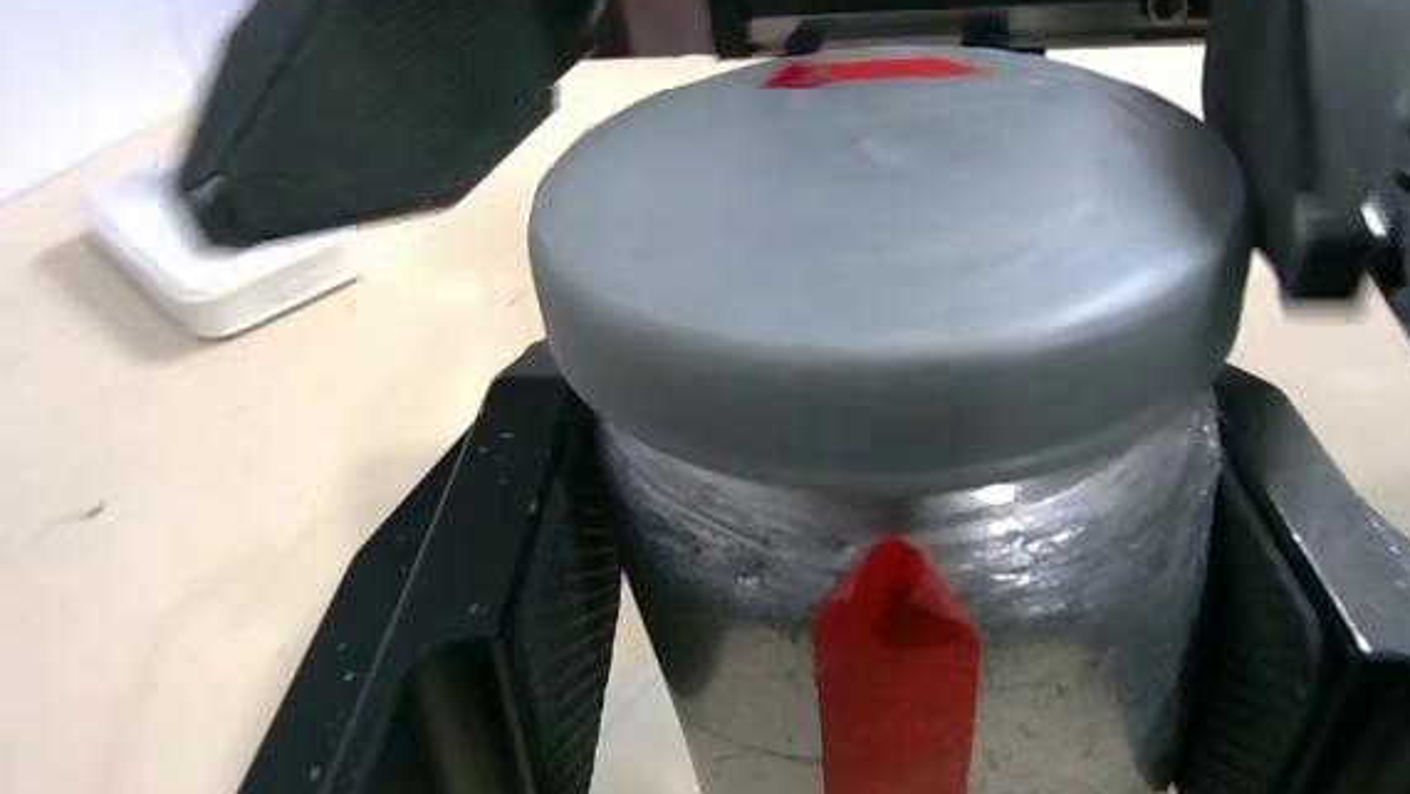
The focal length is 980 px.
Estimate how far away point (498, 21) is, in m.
0.098
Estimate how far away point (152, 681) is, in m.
0.255
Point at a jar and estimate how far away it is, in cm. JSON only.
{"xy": [896, 683], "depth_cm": 6.2}
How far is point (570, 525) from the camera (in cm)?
7.1
